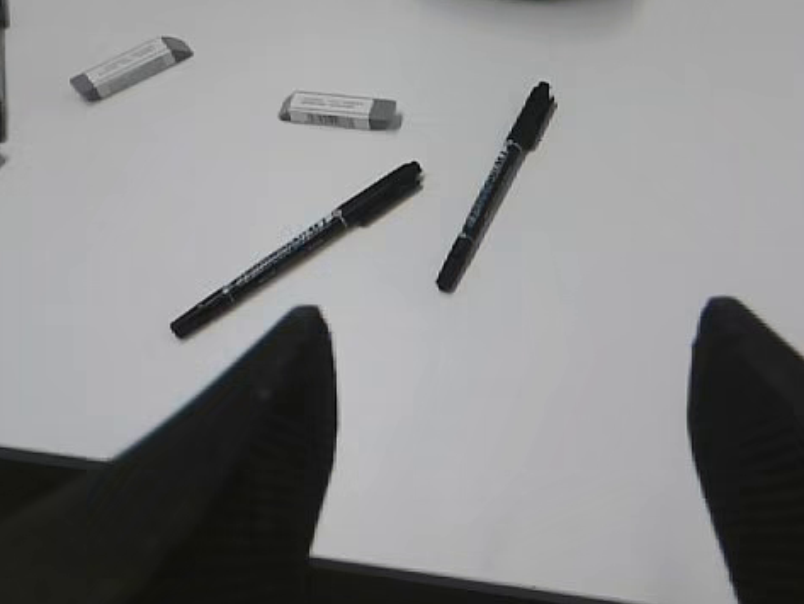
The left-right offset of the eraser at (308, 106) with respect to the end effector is 106 mm to the left.
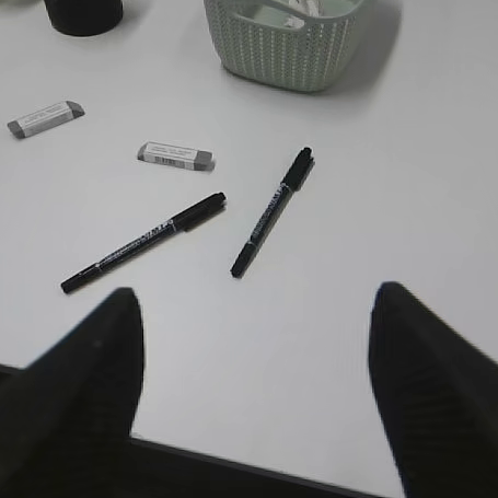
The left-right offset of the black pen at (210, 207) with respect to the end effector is 33 mm to the left.
